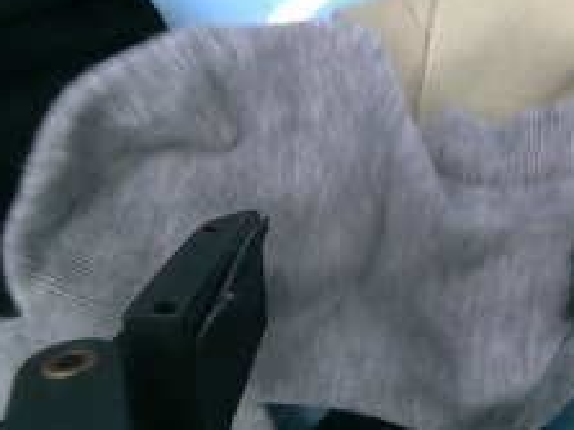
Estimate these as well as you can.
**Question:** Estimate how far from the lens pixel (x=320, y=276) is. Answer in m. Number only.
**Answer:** 0.098

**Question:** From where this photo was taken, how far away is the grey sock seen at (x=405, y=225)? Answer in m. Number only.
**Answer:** 0.093

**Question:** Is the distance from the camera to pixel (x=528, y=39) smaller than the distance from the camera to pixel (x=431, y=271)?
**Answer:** no

